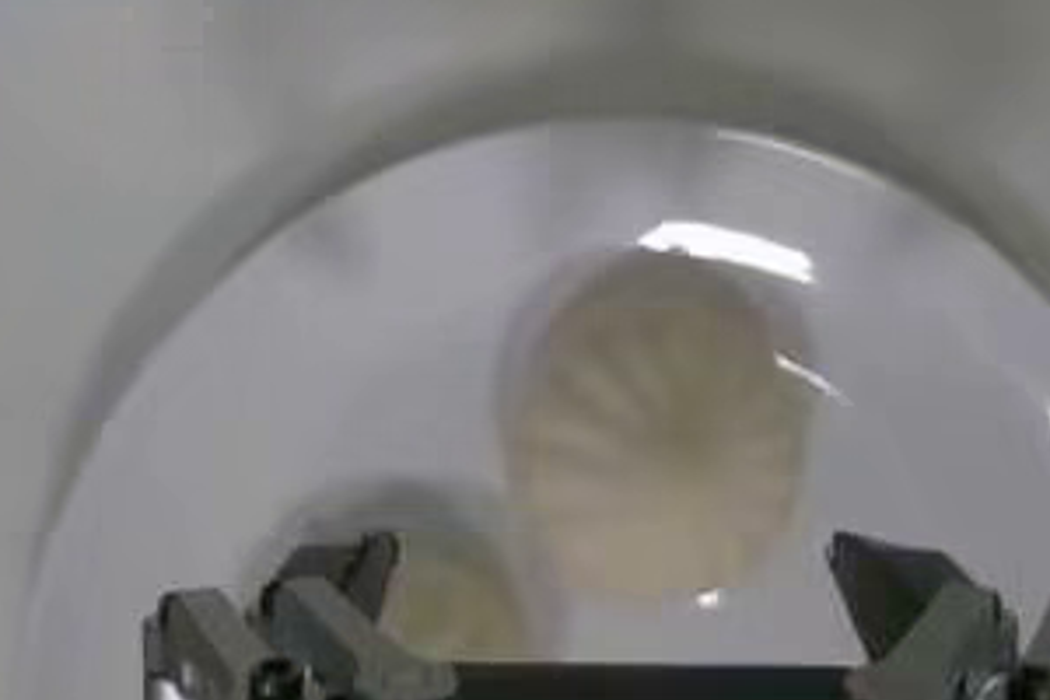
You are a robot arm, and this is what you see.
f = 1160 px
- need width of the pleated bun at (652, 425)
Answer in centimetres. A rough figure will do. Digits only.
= 8
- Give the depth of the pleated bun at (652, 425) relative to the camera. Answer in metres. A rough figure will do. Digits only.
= 0.31
